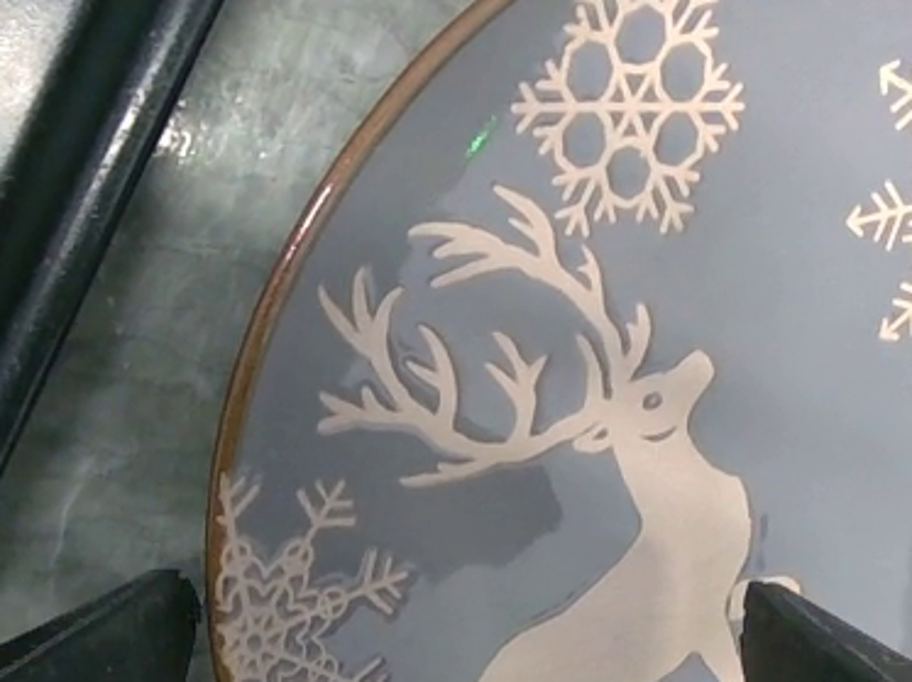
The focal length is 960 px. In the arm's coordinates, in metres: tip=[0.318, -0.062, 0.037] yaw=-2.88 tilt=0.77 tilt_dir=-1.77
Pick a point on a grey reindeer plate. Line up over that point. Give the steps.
Grey reindeer plate: at (764, 248)
Spot straight below the gripper: (436, 574)
Offset right in the image ≈ 0.062 m
Offset up in the image ≈ 0.055 m
Image right, in the arm's axes = (cos(yaw), sin(yaw)) = (cos(-2.88), sin(-2.88)) = (-0.966, -0.259)
Image up, in the arm's axes = (-sin(yaw), cos(yaw)) = (0.259, -0.966)
Move = offset right × image right + offset up × image up = 0.062 × (-0.966, -0.259) + 0.055 × (0.259, -0.966) = (-0.046, -0.069) m
Target = tip + move = (0.318, -0.062) + (-0.046, -0.069) = (0.272, -0.131) m
Length of the move = √((-0.046)² + (-0.069)²) = 0.083 m
Lined up before moving (within 0.02 m)? 0.083 ≥ 0.02, so no
